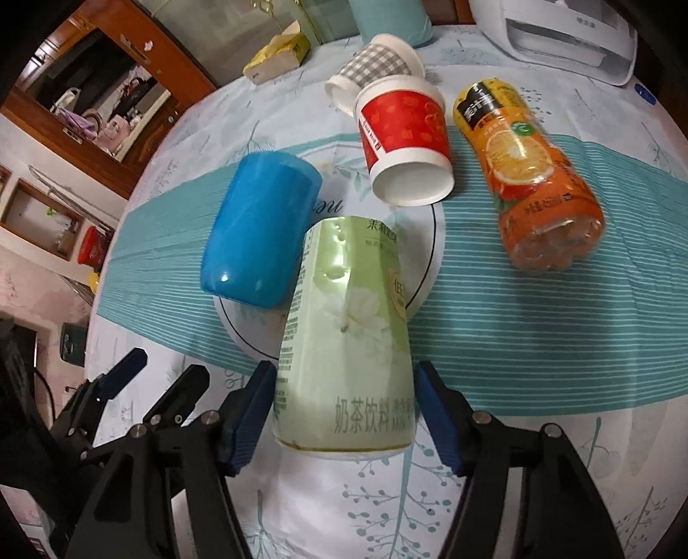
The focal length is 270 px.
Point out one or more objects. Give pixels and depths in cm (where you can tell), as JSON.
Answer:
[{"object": "red paper cup", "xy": [404, 142], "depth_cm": 12.8}, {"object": "round white placemat", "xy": [424, 254], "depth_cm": 16.3}, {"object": "orange juice bottle", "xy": [529, 171], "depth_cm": 9.4}, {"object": "pale green milk-tea cup", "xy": [344, 344], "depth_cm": 10.0}, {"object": "grey checked paper cup", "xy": [379, 64]}]

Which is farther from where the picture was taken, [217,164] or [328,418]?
[217,164]

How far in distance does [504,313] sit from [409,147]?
111 mm

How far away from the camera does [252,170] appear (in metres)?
0.154

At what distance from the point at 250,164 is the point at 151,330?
8.98 inches

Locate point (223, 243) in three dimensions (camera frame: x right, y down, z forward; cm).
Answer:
(-7.7, -3.3, 15.2)

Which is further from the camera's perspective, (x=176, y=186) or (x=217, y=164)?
(x=176, y=186)

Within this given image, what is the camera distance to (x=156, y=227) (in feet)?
1.022

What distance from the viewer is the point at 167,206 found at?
0.317 meters

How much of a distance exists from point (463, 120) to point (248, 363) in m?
0.236

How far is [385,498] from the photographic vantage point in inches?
4.99

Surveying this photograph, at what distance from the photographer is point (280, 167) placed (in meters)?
0.153

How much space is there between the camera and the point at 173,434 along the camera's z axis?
0.067 m

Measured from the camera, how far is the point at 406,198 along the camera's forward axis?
0.167 metres

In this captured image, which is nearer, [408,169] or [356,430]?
[356,430]

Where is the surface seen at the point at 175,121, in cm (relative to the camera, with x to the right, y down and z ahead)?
(-100.9, -104.3, 105.9)

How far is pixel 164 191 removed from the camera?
344mm

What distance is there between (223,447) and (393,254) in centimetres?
11.3
